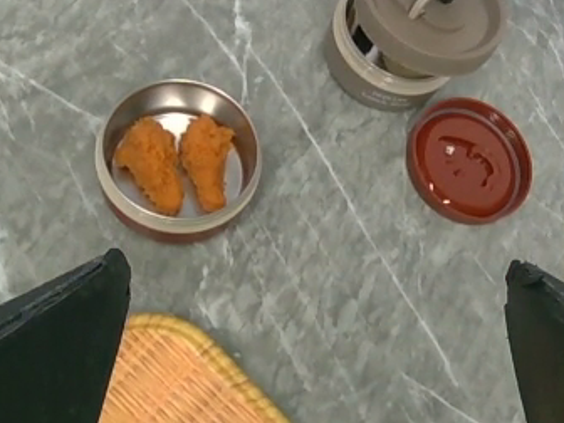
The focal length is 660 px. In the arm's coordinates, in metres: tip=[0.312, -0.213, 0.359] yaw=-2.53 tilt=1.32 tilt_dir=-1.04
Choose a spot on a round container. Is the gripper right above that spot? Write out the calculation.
Round container: at (173, 103)
Where the gripper would land: (197, 415)
Gap right in the image ≈ -0.042 m
Gap up in the image ≈ 0.217 m
Image right, in the arm's axes = (cos(yaw), sin(yaw)) = (cos(-2.53), sin(-2.53)) = (-0.819, -0.574)
Image up, in the arm's axes = (-sin(yaw), cos(yaw)) = (0.574, -0.819)
Move = gap right × image right + gap up × image up = -0.042 × (-0.819, -0.574) + 0.217 × (0.574, -0.819) = (0.159, -0.154) m
Goal = tip + move = (0.312, -0.213) + (0.159, -0.154) = (0.471, -0.367) m
Length of the move = √(0.159² + (-0.154)²) = 0.221 m
Lined up (within 0.02 m)? 0.221 ≥ 0.02, so no
